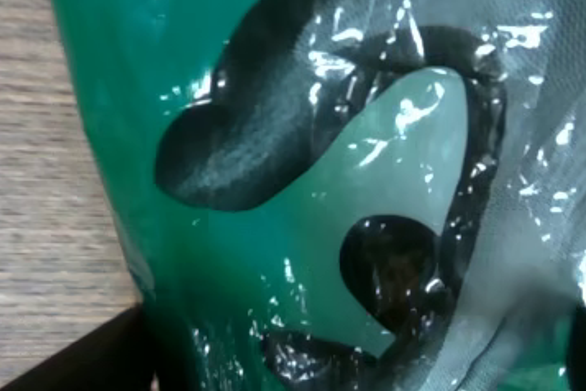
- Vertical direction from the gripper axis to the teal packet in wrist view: Up.
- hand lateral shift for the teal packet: 2 centimetres right.
